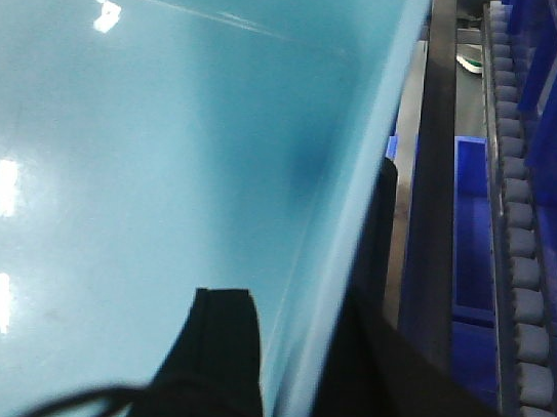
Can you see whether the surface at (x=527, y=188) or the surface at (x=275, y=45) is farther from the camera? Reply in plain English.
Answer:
The more distant is the surface at (x=527, y=188).
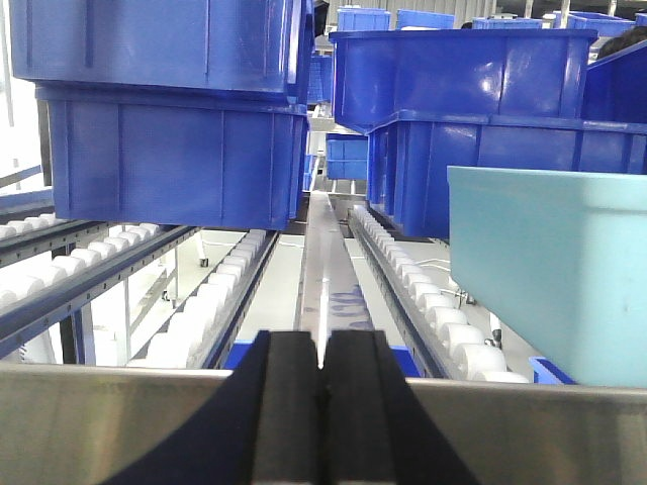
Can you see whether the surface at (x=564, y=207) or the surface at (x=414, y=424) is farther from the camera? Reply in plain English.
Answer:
The more distant is the surface at (x=564, y=207).
